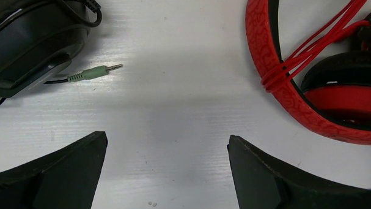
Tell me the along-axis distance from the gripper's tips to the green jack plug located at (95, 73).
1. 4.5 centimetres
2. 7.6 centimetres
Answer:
2.
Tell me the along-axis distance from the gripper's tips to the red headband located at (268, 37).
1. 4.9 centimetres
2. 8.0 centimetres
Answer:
2.
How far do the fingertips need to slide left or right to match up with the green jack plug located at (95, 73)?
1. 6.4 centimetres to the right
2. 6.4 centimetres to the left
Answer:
2.
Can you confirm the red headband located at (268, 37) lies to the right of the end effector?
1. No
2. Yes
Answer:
2.
